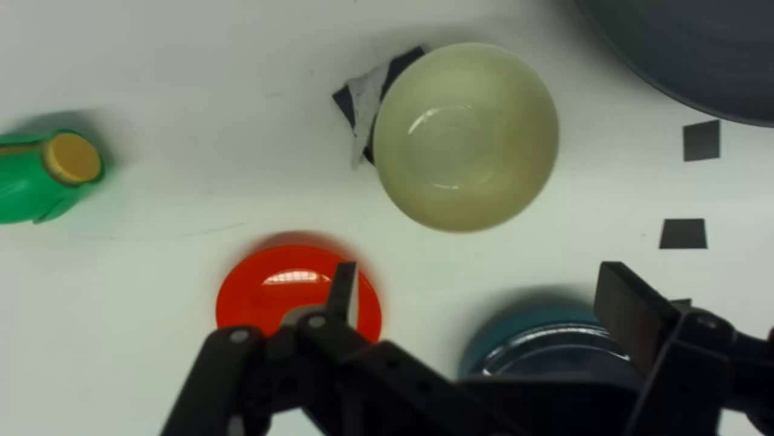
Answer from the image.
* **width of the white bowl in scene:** 8.6 cm
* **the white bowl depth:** 22.2 cm
